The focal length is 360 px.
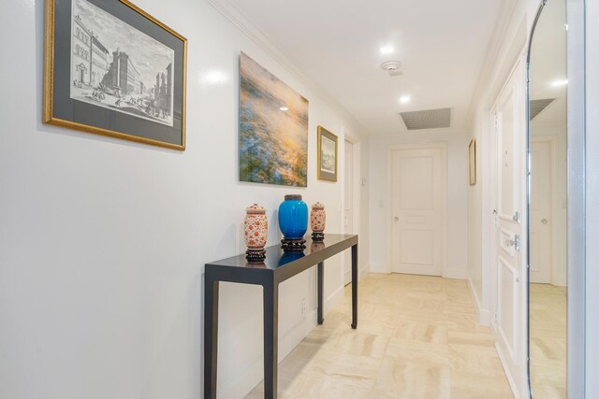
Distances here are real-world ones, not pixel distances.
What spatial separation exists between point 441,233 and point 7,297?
5.33 meters

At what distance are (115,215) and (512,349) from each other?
93.7 inches

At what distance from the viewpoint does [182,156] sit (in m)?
1.63

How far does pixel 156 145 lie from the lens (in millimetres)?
1473

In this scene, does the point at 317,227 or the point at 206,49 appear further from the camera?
the point at 317,227

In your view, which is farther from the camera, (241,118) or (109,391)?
(241,118)

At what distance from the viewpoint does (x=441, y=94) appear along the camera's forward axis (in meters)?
3.51

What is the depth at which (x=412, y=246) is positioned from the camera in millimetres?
5605

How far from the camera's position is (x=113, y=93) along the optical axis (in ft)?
4.17

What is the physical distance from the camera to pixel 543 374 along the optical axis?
1461 mm

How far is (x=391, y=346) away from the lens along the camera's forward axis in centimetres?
280

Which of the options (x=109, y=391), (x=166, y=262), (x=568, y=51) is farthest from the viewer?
(x=166, y=262)

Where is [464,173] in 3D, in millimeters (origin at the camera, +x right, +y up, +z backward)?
(2403, 381, -5223)

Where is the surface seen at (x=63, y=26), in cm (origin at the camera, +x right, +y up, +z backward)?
(-72, 53, -109)

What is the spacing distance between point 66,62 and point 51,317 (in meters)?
0.78

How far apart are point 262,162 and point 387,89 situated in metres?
1.67

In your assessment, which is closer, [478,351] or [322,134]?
[478,351]

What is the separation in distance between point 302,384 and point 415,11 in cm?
229

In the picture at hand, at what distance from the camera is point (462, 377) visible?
2322 mm

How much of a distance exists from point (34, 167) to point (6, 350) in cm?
51

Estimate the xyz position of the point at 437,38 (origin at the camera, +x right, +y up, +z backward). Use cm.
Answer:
(88, 103, -229)

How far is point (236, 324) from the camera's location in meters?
2.06

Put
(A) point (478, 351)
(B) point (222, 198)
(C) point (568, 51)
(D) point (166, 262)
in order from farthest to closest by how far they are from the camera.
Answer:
(A) point (478, 351), (B) point (222, 198), (D) point (166, 262), (C) point (568, 51)
